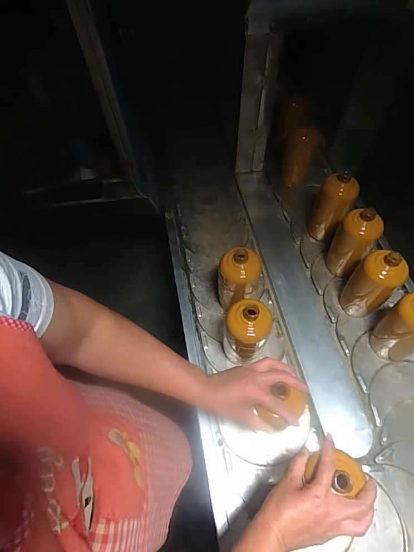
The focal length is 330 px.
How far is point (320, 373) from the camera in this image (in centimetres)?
65.1

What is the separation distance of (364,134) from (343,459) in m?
0.882

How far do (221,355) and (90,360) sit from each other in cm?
32.6

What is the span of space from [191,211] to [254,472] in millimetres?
636

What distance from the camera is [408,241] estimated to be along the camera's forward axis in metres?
1.479

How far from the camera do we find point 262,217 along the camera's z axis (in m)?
0.896

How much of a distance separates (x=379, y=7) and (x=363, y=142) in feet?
1.210

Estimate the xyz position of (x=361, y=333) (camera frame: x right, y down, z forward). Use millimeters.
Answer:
(335, 124, 716)

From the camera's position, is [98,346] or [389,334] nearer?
[98,346]

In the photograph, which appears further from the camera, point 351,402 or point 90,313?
point 351,402

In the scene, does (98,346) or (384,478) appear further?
(384,478)

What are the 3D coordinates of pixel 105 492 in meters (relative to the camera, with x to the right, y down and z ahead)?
(-0.113, 0.241, 0.367)

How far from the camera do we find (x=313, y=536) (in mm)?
402

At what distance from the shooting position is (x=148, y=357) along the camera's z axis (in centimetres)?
46.0

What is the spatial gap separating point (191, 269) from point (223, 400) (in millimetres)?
393

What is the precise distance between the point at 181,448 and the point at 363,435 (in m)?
0.341

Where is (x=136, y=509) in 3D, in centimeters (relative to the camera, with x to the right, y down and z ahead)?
(-8.7, 28.7, 40.5)

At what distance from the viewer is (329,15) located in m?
0.661

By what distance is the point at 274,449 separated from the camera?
60.0cm

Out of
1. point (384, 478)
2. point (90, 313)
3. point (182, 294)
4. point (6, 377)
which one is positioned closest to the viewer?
point (6, 377)

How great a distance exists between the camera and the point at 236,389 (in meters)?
0.474

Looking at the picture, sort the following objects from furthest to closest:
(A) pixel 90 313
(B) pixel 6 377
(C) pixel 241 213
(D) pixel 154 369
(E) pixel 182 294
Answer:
1. (C) pixel 241 213
2. (E) pixel 182 294
3. (D) pixel 154 369
4. (A) pixel 90 313
5. (B) pixel 6 377

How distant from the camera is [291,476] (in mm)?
440
